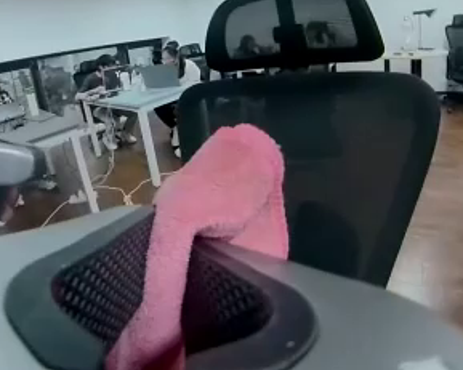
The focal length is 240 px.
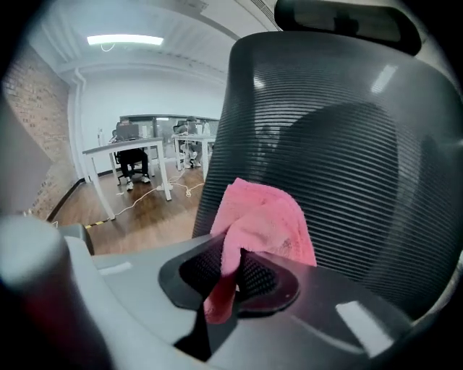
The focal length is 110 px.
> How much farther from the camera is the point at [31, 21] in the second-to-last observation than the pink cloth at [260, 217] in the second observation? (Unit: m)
1.8 m
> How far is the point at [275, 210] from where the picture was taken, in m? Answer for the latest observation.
0.1 m
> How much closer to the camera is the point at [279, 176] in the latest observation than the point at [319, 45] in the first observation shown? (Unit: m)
0.3 m
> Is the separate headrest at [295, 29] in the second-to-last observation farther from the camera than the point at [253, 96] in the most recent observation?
yep
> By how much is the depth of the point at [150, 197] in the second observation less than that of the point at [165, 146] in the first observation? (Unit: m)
1.4 m
